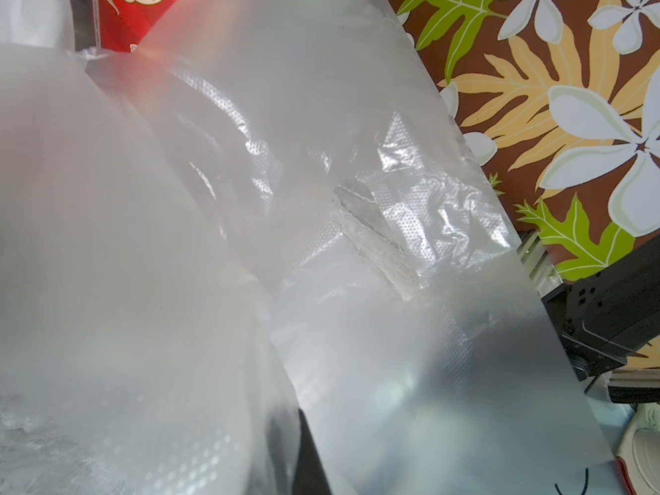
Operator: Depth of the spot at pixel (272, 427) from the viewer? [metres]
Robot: Somewhere near 0.081 m.
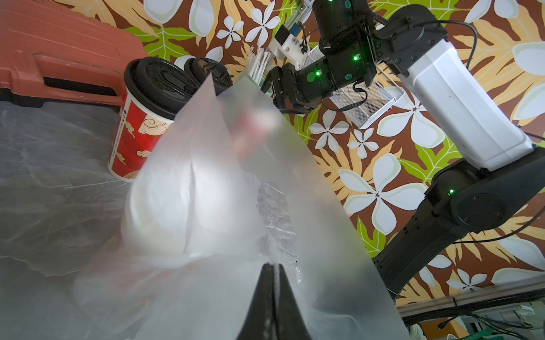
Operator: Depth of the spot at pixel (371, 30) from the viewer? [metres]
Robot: Somewhere near 0.258 m.
